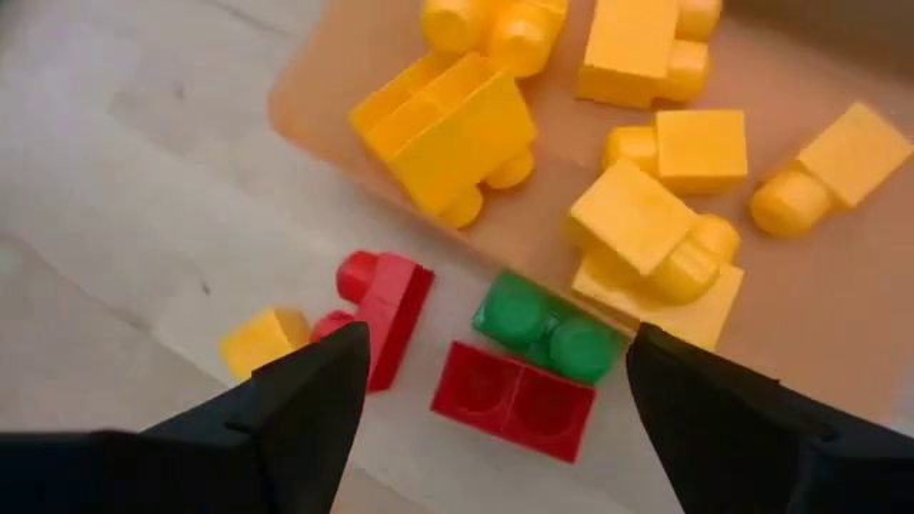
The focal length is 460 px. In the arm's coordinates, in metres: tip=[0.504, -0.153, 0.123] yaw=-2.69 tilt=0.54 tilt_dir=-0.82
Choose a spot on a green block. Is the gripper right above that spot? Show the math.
Green block: pixel (550, 329)
Going straight down, the gripper lands at: (519, 334)
Gap right in the image ≈ 0.013 m
Gap up in the image ≈ 0.002 m
Image right, in the arm's axes = (cos(yaw), sin(yaw)) = (cos(-2.69), sin(-2.69)) = (-0.900, -0.436)
Image up, in the arm's axes = (-sin(yaw), cos(yaw)) = (0.436, -0.900)
Move = gap right × image right + gap up × image up = 0.013 × (-0.900, -0.436) + 0.002 × (0.436, -0.900) = (-0.011, -0.007) m
New position = tip + move = (0.504, -0.153) + (-0.011, -0.007) = (0.493, -0.160) m
Length of the move = √((-0.011)² + (-0.007)²) = 0.013 m
Lined up (within 0.02 m)? 0.013 < 0.02, so yes
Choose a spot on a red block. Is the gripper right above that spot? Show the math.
Red block: pixel (514, 400)
Going straight down, the gripper lands at: (519, 334)
Gap right in the image ≈ -0.003 m
Gap up in the image ≈ -0.029 m
Image right, in the arm's axes = (cos(yaw), sin(yaw)) = (cos(-2.69), sin(-2.69)) = (-0.900, -0.436)
Image up, in the arm's axes = (-sin(yaw), cos(yaw)) = (0.436, -0.900)
Move = gap right × image right + gap up × image up = -0.003 × (-0.900, -0.436) + (-0.029) × (0.436, -0.900) = (-0.010, 0.027) m
New position = tip + move = (0.504, -0.153) + (-0.010, 0.027) = (0.494, -0.126) m
Length of the move = √((-0.010)² + 0.027²) = 0.029 m
Lined up (within 0.02 m)? 0.029 ≥ 0.02, so no
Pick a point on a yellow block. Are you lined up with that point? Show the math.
Yellow block: pixel (264, 340)
Going straight down, the gripper lands at: (519, 334)
Gap right in the image ≈ -0.123 m
Gap up in the image ≈ -0.005 m
Image right, in the arm's axes = (cos(yaw), sin(yaw)) = (cos(-2.69), sin(-2.69)) = (-0.900, -0.436)
Image up, in the arm's axes = (-sin(yaw), cos(yaw)) = (0.436, -0.900)
Move = gap right × image right + gap up × image up = -0.123 × (-0.900, -0.436) + (-0.005) × (0.436, -0.900) = (0.109, 0.058) m
New position = tip + move = (0.504, -0.153) + (0.109, 0.058) = (0.613, -0.095) m
Length of the move = √(0.109² + 0.058²) = 0.123 m
Lined up (within 0.02 m)? 0.123 ≥ 0.02, so no
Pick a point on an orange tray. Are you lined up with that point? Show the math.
Orange tray: pixel (800, 287)
Going straight down, the gripper lands at: (519, 334)
Gap right in the image ≈ 0.135 m
Gap up in the image ≈ 0.024 m
Image right, in the arm's axes = (cos(yaw), sin(yaw)) = (cos(-2.69), sin(-2.69)) = (-0.900, -0.436)
Image up, in the arm's axes = (-sin(yaw), cos(yaw)) = (0.436, -0.900)
Move = gap right × image right + gap up × image up = 0.135 × (-0.900, -0.436) + 0.024 × (0.436, -0.900) = (-0.111, -0.080) m
New position = tip + move = (0.504, -0.153) + (-0.111, -0.080) = (0.393, -0.233) m
Length of the move = √((-0.111)² + (-0.080)²) = 0.137 m
Lined up (within 0.02 m)? 0.137 ≥ 0.02, so no
